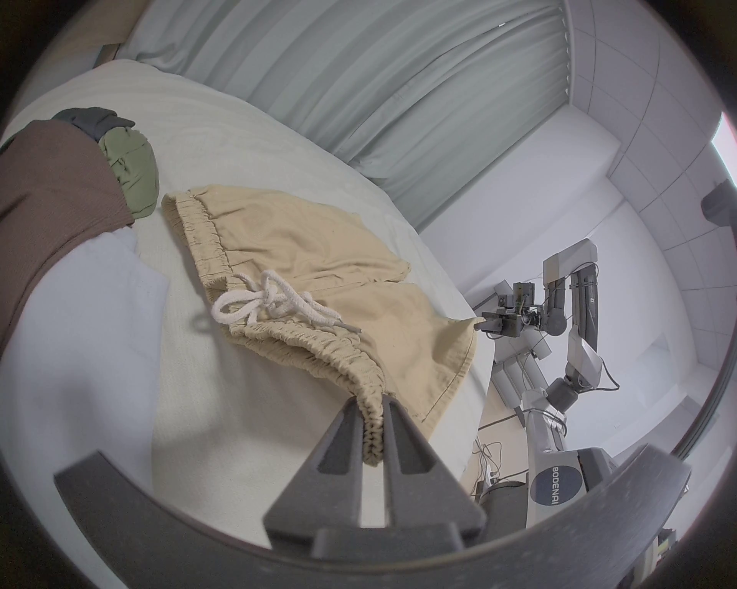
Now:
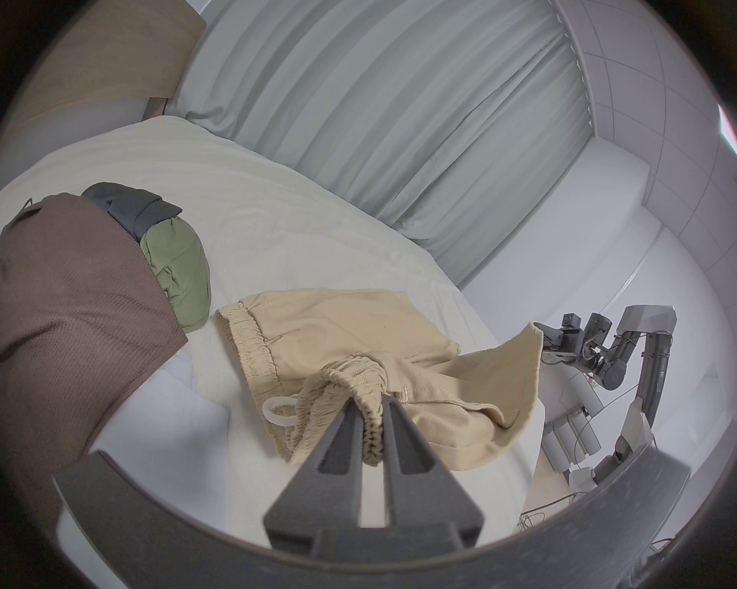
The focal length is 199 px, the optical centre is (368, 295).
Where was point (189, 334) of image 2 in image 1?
[137, 219]
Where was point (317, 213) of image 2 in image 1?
[268, 139]
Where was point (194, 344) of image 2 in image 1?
[141, 227]
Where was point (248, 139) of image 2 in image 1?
[199, 73]
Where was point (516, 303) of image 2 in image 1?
[470, 249]
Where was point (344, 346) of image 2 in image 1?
[289, 230]
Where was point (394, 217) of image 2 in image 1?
[351, 154]
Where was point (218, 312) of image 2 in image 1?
[165, 196]
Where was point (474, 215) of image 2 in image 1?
[434, 159]
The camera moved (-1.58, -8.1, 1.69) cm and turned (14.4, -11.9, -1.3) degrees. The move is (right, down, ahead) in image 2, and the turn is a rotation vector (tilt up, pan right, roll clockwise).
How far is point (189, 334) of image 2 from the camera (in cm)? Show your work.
In image 1: (137, 219)
Lens distortion: too large to triangulate
Depth ≈ 15.3 cm
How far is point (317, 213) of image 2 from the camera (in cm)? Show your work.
In image 1: (268, 139)
Lens distortion: too large to triangulate
Depth ≈ 62.2 cm
